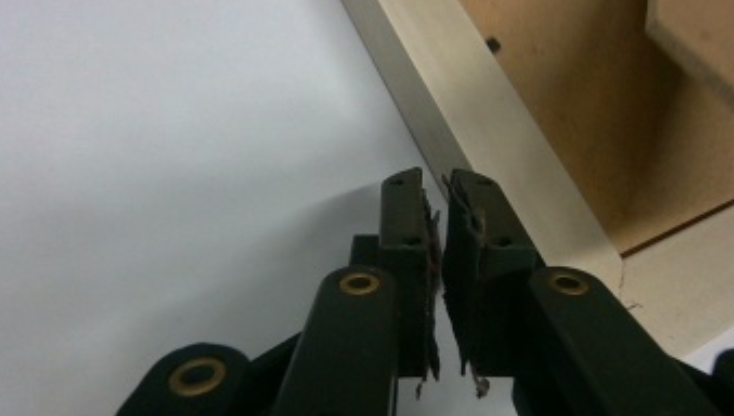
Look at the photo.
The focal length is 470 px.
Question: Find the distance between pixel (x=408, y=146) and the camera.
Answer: Roughly 14.8 cm.

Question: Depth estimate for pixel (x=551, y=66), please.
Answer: Roughly 16.3 cm.

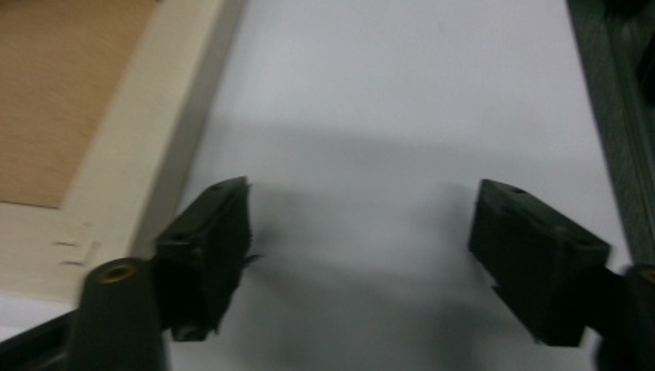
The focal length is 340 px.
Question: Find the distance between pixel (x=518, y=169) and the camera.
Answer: Roughly 13.2 cm.

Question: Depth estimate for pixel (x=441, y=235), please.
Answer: Roughly 12.2 cm.

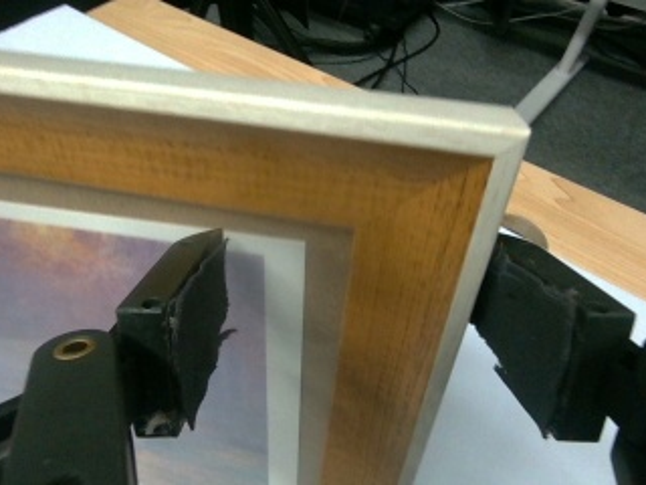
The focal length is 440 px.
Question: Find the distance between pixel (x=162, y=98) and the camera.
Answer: Roughly 7.5 cm.

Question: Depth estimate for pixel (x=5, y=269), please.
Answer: Roughly 12.0 cm.

